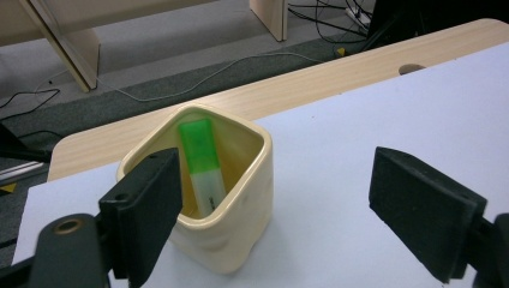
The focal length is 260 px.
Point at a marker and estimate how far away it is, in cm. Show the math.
Pixel: (201, 162)
Opposite edges: (189, 170), (219, 164)
Apparent size = sqrt((219 - 189)**2 + (170 - 164)**2) = 31 px
Physical size ~ 2.4 cm
Distance = focal length * physical size / apparent size = 260 * 2.4 / 31 = 20.1 cm
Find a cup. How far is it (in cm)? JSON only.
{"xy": [237, 231], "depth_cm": 17.2}
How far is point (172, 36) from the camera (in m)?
1.845
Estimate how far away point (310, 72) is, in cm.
43.1
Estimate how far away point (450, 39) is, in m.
0.471
